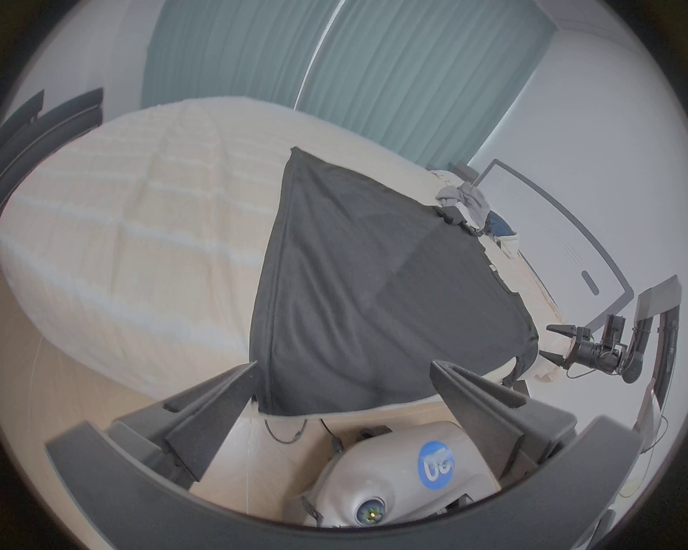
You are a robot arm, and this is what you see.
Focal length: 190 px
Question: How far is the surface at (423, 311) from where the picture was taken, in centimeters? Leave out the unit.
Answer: 19.7

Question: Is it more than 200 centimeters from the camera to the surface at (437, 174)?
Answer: no

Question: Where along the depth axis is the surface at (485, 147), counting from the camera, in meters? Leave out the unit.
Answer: 1.319

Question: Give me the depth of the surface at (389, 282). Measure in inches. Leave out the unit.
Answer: 7.9

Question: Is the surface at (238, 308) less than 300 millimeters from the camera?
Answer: yes

